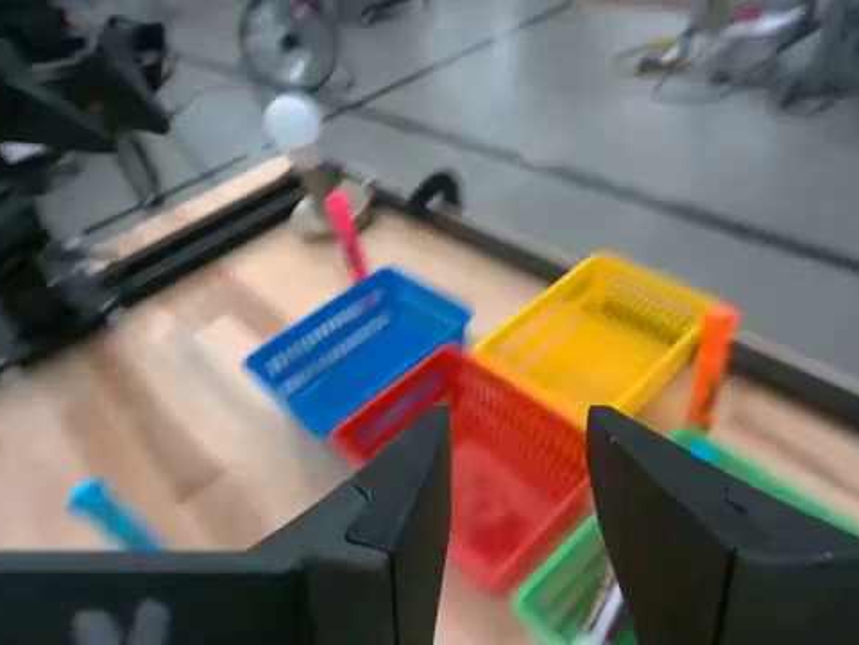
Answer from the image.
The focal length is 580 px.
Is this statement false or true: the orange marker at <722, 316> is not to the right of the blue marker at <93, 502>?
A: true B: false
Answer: B
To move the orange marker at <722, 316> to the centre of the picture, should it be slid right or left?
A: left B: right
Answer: A
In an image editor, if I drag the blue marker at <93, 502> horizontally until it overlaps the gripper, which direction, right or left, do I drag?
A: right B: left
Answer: A
